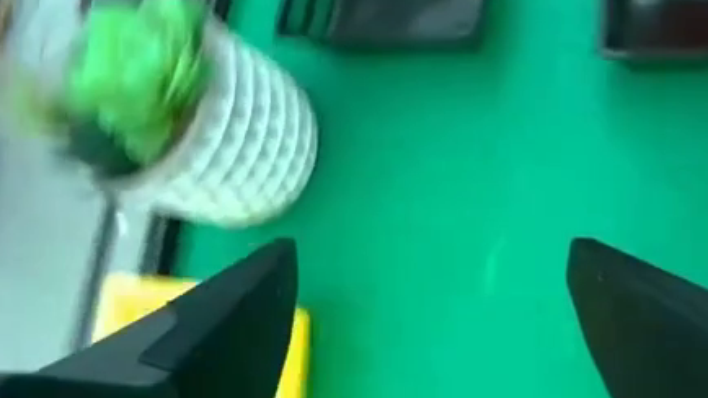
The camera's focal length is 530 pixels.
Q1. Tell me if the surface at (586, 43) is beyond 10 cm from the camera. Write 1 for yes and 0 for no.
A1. 1

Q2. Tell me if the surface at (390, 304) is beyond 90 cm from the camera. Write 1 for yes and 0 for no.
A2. 0

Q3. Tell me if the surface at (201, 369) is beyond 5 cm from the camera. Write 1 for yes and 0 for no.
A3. 1

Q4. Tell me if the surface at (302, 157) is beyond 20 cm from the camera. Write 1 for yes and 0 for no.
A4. 1

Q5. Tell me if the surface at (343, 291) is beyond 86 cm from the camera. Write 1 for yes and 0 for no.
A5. 0

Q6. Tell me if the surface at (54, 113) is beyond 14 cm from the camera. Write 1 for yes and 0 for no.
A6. 1

